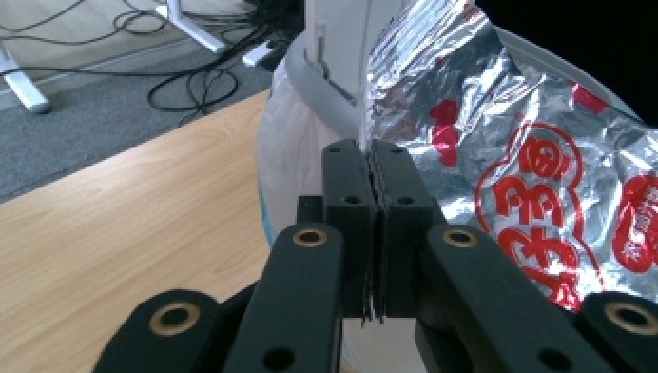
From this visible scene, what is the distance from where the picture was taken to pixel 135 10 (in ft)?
6.663

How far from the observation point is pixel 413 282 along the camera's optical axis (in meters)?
0.087

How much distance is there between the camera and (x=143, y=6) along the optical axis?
6.786ft

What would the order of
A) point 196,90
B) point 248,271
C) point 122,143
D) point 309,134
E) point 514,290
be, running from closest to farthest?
point 514,290
point 309,134
point 248,271
point 122,143
point 196,90

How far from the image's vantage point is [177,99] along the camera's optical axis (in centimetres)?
159.7

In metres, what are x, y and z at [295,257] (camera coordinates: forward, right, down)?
(0.071, -0.006, 0.012)

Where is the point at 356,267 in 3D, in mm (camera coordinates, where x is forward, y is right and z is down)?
(87, 6, 17)

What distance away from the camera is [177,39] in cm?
190.0

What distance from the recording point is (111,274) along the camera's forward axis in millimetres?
394

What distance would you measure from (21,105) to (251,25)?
106.5cm

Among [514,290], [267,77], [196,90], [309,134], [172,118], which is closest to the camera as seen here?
[514,290]

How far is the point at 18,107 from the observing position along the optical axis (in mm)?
1448

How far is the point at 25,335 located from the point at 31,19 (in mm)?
2045

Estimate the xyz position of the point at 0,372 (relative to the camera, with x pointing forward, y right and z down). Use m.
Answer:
(0.327, -0.257, 0.145)

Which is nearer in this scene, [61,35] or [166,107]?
[166,107]

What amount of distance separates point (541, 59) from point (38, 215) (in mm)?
485

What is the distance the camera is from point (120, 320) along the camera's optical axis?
366 mm

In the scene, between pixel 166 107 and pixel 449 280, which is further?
pixel 166 107

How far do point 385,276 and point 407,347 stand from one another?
0.624 ft

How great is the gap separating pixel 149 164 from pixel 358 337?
34.4 cm

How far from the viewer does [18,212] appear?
1.403 feet

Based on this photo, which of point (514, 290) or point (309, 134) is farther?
point (309, 134)

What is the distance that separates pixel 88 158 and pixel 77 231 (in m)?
1.049
